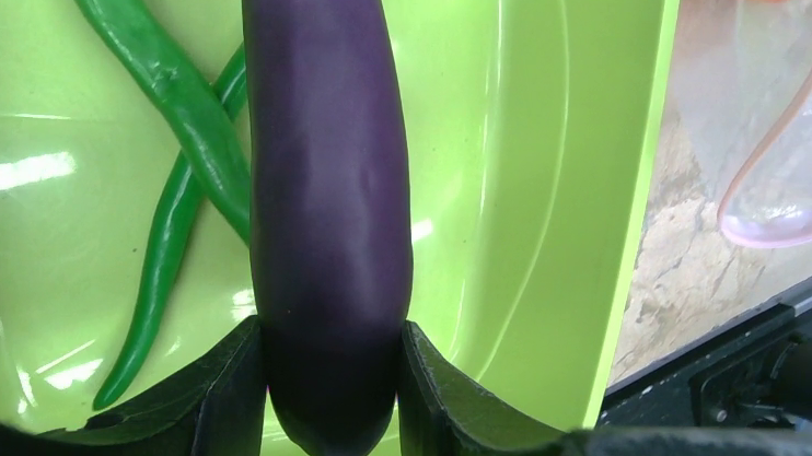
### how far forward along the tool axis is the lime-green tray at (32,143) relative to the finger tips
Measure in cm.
around 6.9 centimeters

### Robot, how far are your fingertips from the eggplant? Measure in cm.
around 3.8 centimeters

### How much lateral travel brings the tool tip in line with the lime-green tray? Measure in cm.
left: 11.8 centimeters

